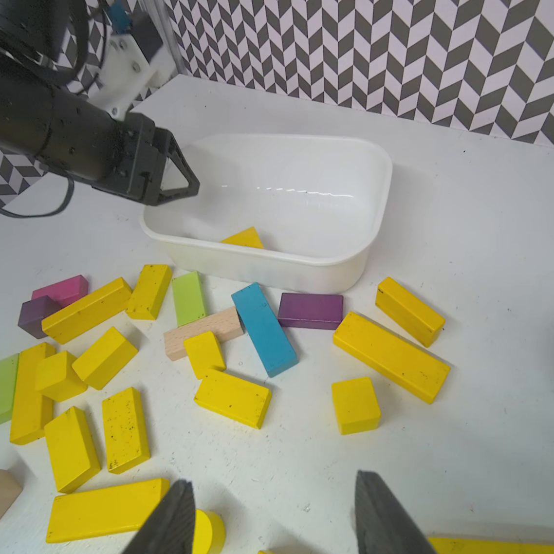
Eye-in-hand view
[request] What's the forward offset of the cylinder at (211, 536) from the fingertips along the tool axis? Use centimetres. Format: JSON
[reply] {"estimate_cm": 6.7}
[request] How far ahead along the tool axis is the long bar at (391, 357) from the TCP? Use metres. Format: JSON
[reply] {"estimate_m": 0.161}
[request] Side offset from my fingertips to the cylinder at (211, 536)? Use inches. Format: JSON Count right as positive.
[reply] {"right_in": -1.2}
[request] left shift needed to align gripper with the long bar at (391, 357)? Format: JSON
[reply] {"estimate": false}
